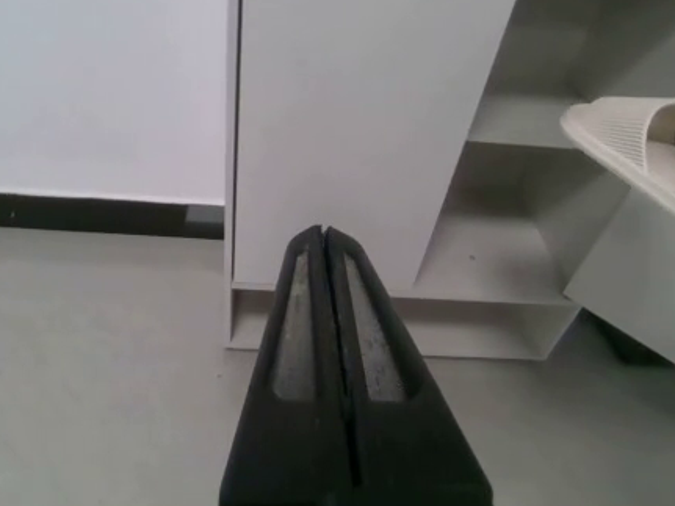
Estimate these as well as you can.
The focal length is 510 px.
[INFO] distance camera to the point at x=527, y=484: 0.691 m
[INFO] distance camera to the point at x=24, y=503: 0.539 m
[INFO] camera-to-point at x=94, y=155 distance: 0.798 m
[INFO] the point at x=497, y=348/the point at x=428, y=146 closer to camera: The point at x=428, y=146
